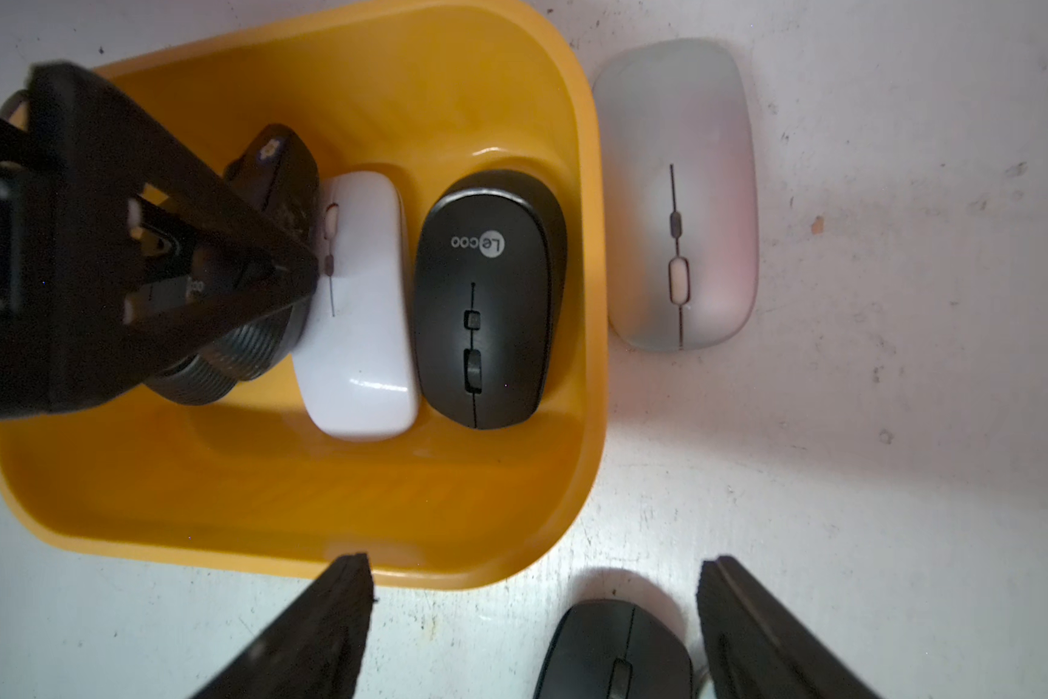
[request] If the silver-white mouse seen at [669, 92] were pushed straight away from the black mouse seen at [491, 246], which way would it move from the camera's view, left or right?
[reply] Right
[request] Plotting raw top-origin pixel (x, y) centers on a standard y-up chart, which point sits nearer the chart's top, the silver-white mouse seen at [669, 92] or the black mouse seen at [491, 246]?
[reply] The black mouse
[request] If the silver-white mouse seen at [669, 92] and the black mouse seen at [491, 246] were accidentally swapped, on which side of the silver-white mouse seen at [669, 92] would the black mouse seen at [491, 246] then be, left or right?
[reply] Right
